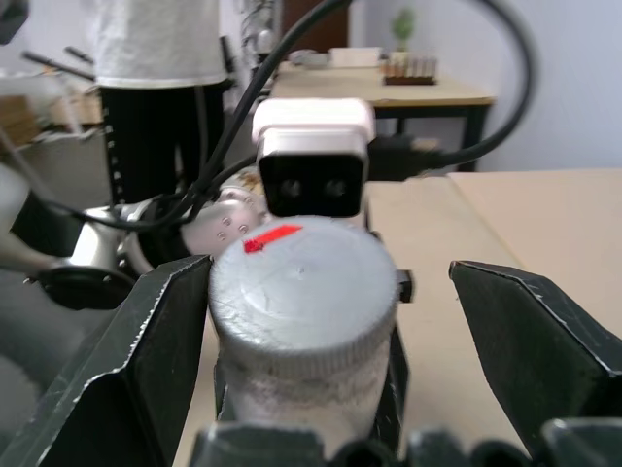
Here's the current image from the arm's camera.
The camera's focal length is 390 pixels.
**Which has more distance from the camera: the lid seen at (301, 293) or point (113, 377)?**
The lid seen at (301, 293)

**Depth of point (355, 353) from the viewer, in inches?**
3.1 in

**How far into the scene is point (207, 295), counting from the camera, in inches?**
3.7 in

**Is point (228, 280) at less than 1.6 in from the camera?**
No

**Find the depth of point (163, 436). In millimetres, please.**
66 mm

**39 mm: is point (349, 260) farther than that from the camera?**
Yes

